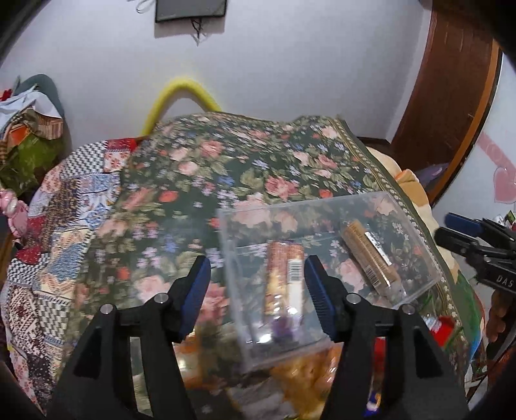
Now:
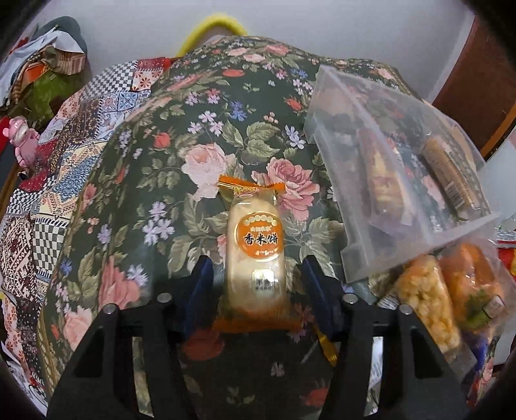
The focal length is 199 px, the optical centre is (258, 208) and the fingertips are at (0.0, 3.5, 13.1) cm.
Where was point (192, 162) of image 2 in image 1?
[143, 291]
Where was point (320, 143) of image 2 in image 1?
[228, 268]
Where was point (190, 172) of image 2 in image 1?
[144, 297]
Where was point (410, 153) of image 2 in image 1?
[331, 241]
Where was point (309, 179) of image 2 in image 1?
[223, 294]
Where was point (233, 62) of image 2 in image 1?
[171, 178]
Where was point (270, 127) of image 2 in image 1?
[193, 254]
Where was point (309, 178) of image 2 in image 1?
[223, 293]
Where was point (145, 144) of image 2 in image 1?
[114, 275]
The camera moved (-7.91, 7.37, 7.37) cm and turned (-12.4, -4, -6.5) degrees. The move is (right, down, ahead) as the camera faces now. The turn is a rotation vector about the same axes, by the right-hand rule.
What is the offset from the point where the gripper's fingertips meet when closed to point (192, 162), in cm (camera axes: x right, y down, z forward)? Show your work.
Match in image 1: (143, 291)
Lens distortion: too large to triangulate
Depth ≈ 14.3 cm
Right of the camera ≈ -5.1 cm
Down from the camera ≈ -3.6 cm
Offset = (right, down, depth) − fingertips = (-5.1, -3.6, 14.3) − (0.0, 3.5, 13.1) = (-5.1, -7.1, 1.2) cm
Is that point where the fingertips would close? no
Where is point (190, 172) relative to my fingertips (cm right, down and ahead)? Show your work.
Match in image 1: (144, 297)
Lens distortion: too large to triangulate
Depth ≈ 14.0 cm
Right of the camera ≈ -5.0 cm
Down from the camera ≈ -2.7 cm
Offset = (right, down, depth) − fingertips = (-5.0, -2.7, 14.0) − (0.0, 3.5, 13.1) = (-5.0, -6.2, 0.9) cm
Is that point where the fingertips would close? no
